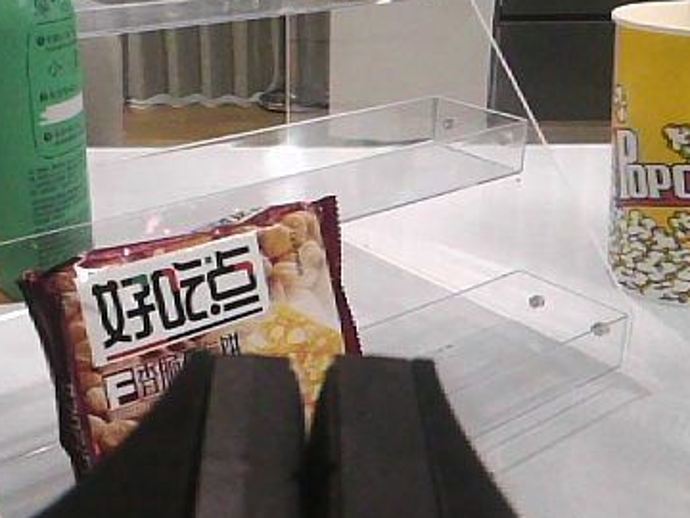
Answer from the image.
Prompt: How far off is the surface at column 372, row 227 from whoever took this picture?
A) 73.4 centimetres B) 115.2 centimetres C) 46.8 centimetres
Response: A)

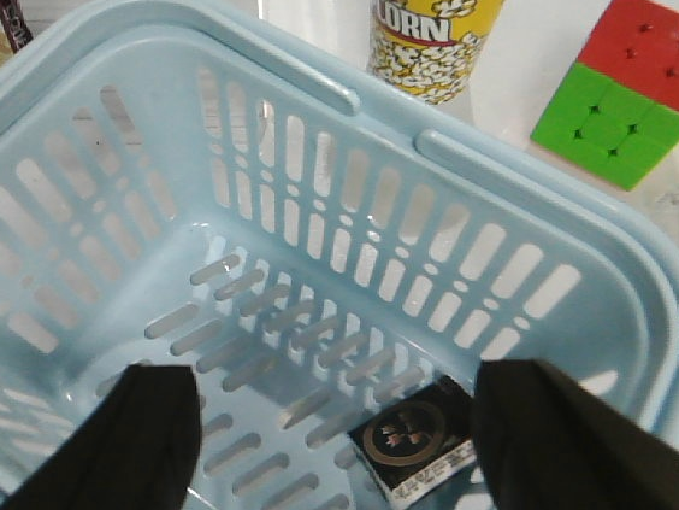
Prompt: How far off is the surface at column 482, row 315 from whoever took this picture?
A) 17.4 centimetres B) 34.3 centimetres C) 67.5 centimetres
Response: B)

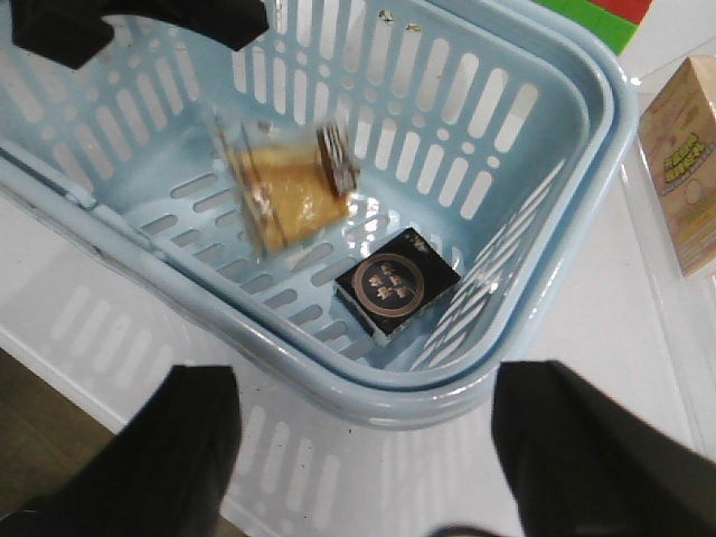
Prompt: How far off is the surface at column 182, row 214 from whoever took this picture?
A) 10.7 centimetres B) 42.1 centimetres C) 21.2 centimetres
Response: B)

